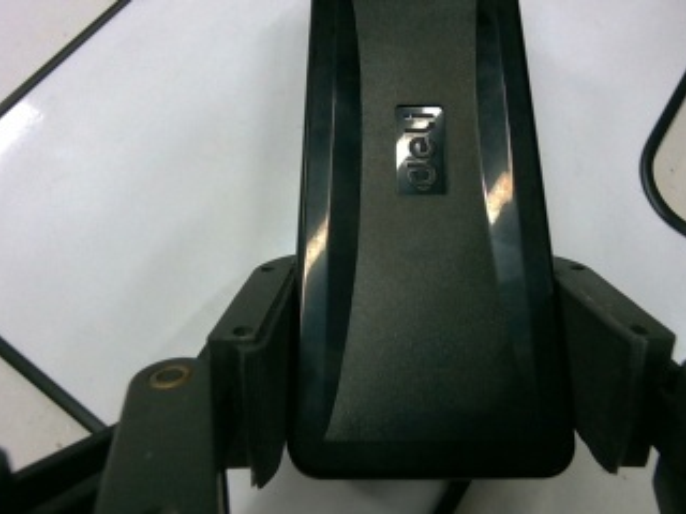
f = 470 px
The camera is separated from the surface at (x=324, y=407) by 7.5 centimetres.
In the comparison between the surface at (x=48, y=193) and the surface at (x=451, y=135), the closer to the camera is the surface at (x=451, y=135).
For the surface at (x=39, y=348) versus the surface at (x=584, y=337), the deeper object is the surface at (x=39, y=348).
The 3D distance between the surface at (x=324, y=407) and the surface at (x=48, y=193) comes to 10.5 centimetres.
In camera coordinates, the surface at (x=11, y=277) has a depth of 12.5 centimetres.
